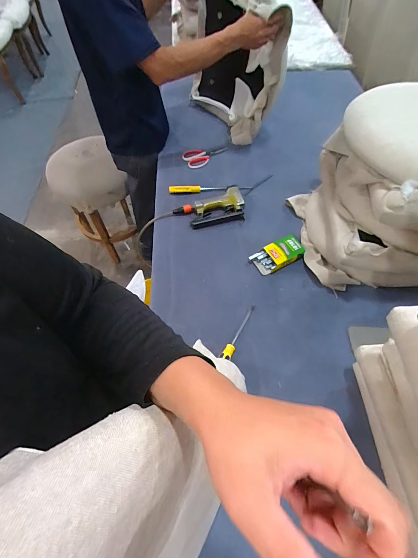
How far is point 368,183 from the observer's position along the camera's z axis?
2.228ft

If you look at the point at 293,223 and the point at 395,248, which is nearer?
the point at 395,248

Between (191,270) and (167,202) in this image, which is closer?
(191,270)

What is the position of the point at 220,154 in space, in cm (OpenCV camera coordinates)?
(4.7, -50.3, 114.3)

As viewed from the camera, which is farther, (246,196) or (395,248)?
(246,196)

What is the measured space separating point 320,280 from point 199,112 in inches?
39.41

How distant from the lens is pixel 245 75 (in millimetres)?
1078

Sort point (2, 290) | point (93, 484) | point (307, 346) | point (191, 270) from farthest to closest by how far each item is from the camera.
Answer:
1. point (191, 270)
2. point (307, 346)
3. point (2, 290)
4. point (93, 484)

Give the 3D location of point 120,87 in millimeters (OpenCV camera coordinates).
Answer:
(-301, -653, 969)

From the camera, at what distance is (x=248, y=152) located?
3.722ft

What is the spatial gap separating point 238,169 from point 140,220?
653 millimetres

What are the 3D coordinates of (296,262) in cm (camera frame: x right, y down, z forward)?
(26.9, -5.1, 87.0)

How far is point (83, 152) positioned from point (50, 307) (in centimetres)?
145.2

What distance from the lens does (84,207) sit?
1.366 meters

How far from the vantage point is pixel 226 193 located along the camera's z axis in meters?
1.008

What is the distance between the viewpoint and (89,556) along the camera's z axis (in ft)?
0.595

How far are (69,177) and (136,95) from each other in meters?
0.638

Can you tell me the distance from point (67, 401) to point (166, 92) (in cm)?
129.2

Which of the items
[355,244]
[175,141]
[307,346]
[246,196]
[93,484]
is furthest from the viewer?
[175,141]

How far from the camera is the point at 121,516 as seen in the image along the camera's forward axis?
20.4cm

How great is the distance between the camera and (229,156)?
112.1cm

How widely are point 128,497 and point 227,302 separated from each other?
0.650m

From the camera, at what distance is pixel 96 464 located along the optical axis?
7.89 inches
